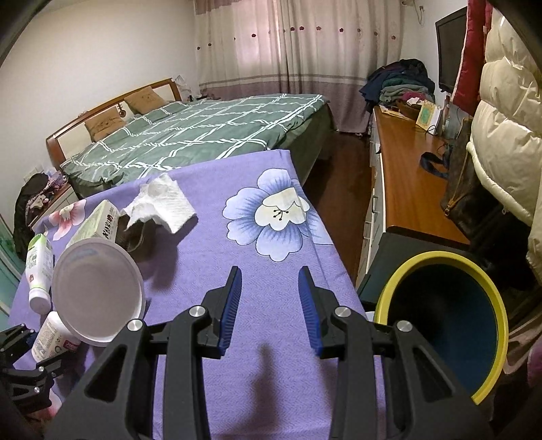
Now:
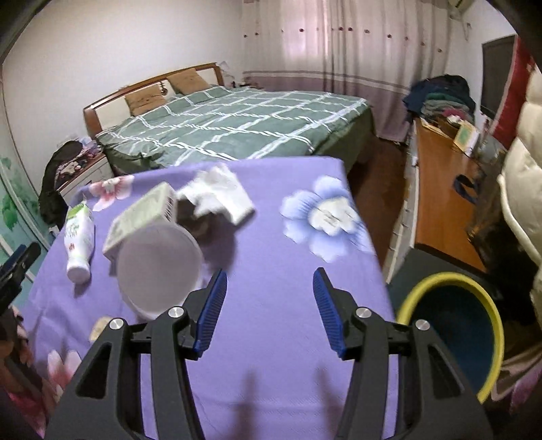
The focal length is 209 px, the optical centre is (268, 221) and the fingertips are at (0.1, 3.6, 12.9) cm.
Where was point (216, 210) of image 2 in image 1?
[146, 219]
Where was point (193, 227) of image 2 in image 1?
[135, 243]
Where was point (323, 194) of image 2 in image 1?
[268, 188]
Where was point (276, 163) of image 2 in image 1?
[219, 165]
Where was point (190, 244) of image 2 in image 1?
[124, 259]
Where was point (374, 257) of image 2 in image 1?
[331, 247]
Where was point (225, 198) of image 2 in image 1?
[166, 208]
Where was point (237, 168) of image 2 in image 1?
[178, 175]
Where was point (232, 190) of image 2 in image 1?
[173, 199]
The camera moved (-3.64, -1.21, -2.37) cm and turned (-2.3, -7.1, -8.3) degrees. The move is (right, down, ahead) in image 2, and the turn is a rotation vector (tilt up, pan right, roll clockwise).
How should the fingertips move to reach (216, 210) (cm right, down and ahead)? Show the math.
Match in image 1: (146, 219)
Lens distortion: too large to triangulate
Estimated depth ≈ 22.0 cm
Right of the camera ≈ -5.7 cm
Down from the camera ≈ -1.2 cm
From the fingertips = (right, down, depth) - fingertips = (-5.7, -1.2, 22.0) - (0.1, 3.6, 12.9) = (-5.8, -4.8, 9.1) cm
Would the fingertips close on that exact spot? no
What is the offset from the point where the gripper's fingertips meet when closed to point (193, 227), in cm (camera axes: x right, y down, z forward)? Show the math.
Match in image 1: (135, 243)
Lens distortion: too large to triangulate
Estimated depth ≈ 25.3 cm
Right of the camera ≈ -9.6 cm
Down from the camera ≈ 0.7 cm
From the fingertips = (right, down, depth) - fingertips = (-9.6, 0.7, 25.3) - (0.1, 3.6, 12.9) = (-9.7, -2.9, 12.4) cm
Would the fingertips close on that exact spot? no
